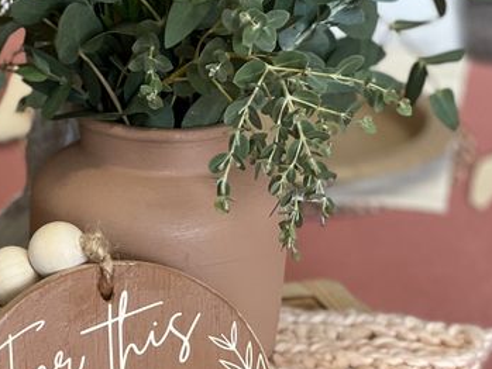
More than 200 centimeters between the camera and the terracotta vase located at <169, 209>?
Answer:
no
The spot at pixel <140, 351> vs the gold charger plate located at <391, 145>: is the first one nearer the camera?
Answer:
yes
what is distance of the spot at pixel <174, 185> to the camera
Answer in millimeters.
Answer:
It's about 1124 millimeters away.
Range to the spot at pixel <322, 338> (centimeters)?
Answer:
123.4 centimeters or so.
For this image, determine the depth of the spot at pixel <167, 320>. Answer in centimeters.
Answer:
Approximately 111.3 centimeters.
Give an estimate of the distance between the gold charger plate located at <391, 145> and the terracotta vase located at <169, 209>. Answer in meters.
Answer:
That's roughly 0.536 meters.
